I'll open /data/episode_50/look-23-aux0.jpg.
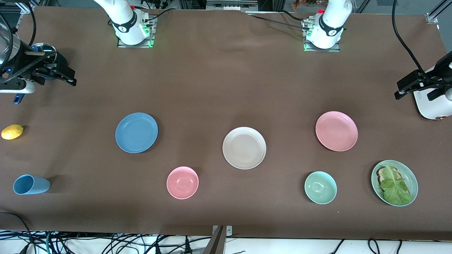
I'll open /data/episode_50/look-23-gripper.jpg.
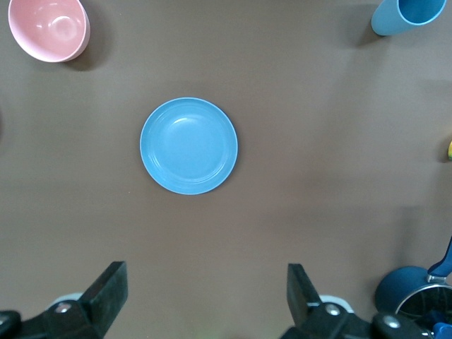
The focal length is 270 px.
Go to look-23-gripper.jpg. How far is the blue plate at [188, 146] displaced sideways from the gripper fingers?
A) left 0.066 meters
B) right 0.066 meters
A)
